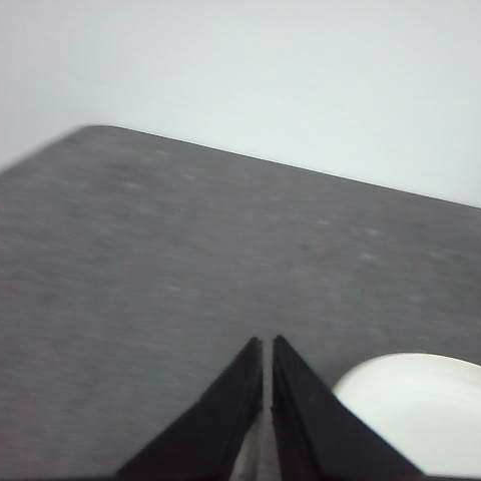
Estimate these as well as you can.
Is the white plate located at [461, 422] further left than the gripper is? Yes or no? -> No
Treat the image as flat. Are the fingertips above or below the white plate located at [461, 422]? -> Above
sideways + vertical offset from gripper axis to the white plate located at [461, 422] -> Right 133 mm and down 159 mm
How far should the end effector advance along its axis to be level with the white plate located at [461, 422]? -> About 149 mm
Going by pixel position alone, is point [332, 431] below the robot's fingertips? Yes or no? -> Yes
